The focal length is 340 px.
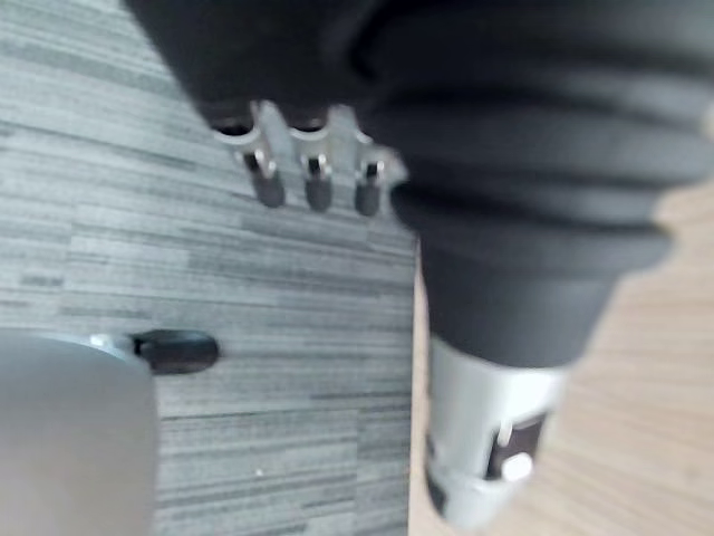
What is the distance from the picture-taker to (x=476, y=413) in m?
0.083

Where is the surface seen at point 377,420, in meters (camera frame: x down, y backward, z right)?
(0.280, -0.656, 0.023)

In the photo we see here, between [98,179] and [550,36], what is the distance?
0.638 meters

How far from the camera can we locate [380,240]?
0.702 m

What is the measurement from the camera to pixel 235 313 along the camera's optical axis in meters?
0.568

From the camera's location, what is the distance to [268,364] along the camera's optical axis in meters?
0.581

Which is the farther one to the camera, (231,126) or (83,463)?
(83,463)

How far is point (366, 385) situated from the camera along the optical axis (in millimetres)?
654

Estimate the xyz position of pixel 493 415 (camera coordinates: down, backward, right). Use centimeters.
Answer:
(3.4, -8.1, 3.1)

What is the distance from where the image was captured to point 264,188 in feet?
0.519

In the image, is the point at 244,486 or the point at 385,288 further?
the point at 385,288

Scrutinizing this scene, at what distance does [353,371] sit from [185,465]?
302 mm

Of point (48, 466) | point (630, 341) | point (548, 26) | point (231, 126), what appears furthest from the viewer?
point (630, 341)

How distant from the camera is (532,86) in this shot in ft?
0.162

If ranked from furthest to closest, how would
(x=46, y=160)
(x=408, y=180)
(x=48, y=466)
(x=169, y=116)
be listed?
1. (x=169, y=116)
2. (x=46, y=160)
3. (x=48, y=466)
4. (x=408, y=180)

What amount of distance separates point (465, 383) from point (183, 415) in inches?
22.32

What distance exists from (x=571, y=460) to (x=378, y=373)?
35.4 cm

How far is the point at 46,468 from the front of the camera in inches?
5.66

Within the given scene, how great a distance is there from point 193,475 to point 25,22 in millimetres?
727

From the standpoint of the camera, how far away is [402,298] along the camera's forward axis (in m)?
0.708

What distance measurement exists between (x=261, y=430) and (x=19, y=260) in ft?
1.386

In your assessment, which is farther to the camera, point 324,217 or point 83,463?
point 324,217

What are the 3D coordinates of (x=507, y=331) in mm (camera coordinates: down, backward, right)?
(11, -68, 28)
